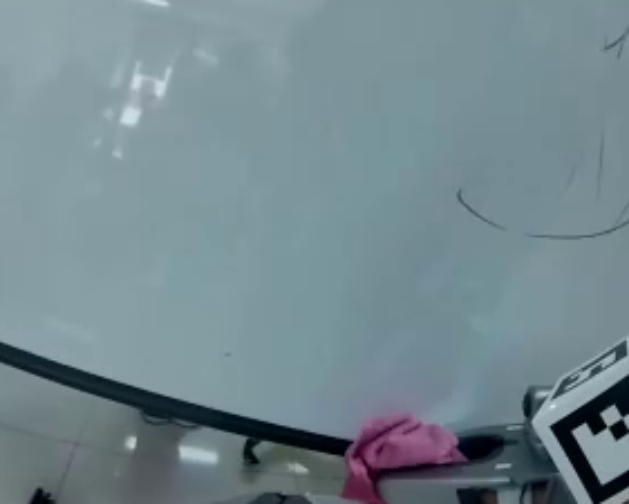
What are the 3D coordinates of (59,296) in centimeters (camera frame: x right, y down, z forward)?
(-16.6, 2.2, 19.0)

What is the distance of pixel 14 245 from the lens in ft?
0.588

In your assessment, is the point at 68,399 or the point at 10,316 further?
the point at 68,399

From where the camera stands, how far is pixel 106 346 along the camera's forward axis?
0.657 ft

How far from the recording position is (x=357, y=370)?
22.0 cm

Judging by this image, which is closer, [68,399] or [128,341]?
[128,341]

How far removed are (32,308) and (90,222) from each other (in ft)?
0.260

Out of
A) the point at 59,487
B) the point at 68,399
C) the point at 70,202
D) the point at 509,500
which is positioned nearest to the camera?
the point at 509,500

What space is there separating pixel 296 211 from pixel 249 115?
5.9 cm

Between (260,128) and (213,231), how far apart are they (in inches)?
2.47

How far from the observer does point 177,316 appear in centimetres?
20.2

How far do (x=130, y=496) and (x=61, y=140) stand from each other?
1.000 metres

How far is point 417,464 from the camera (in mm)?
195

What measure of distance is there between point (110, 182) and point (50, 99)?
0.063 m

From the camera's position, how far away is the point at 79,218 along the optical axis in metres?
0.181

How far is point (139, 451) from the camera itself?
88.3 cm

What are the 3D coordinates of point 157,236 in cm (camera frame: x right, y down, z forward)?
(-9.1, -1.1, 19.1)

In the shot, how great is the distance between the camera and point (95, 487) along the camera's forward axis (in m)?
0.709

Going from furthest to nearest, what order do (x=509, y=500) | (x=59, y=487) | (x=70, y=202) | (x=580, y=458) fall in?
(x=59, y=487)
(x=70, y=202)
(x=509, y=500)
(x=580, y=458)

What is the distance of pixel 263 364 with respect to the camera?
0.213 metres

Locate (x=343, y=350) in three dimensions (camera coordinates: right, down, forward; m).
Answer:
(0.019, 0.065, 0.217)

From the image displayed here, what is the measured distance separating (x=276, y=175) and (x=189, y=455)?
1089 millimetres

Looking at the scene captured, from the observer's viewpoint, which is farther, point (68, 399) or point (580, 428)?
point (68, 399)
